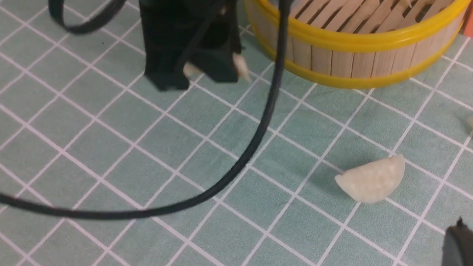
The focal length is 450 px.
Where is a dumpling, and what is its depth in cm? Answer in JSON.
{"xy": [369, 181], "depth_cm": 35.6}
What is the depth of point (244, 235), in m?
0.359
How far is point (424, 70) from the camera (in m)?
0.428
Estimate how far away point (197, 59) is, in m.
0.301
